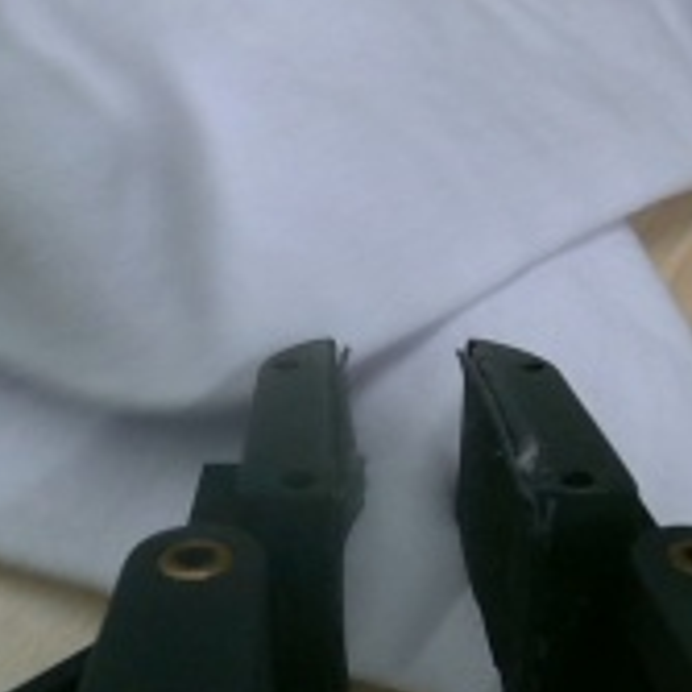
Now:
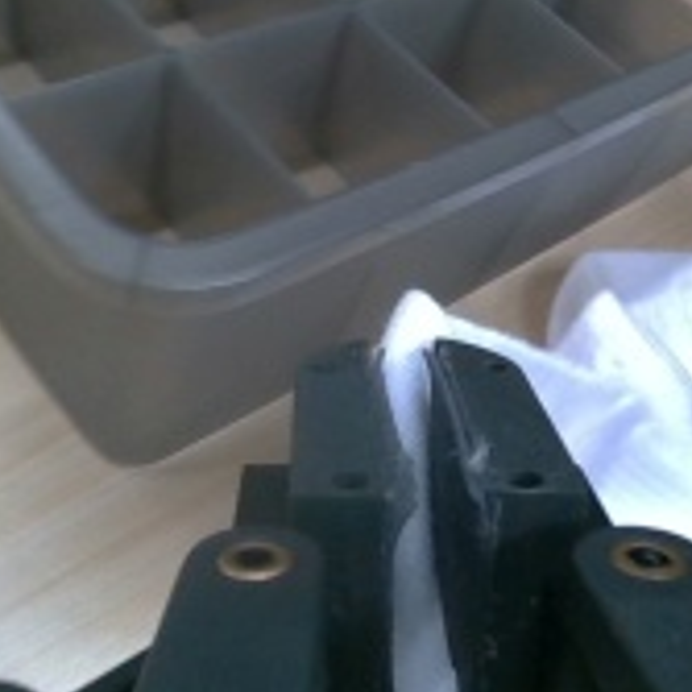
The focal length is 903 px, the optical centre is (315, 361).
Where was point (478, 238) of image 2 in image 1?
out of view
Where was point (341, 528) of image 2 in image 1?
on the gripper
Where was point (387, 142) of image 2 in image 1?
out of view
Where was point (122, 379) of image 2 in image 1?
out of view
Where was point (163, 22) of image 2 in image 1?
out of view
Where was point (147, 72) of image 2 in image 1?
out of view
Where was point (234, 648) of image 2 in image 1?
on the gripper
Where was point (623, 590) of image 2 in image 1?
on the gripper
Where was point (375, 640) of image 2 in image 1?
on the gripper
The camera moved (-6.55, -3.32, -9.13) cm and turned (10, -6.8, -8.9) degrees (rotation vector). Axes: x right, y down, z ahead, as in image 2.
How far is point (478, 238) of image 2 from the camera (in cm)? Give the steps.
Same point in image 1: out of view, so can't triangulate
Depth ≈ 21.8 cm
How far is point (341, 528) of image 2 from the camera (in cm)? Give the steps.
Same point in image 1: it moves with the camera, so can't triangulate
Depth ≈ 7.7 cm
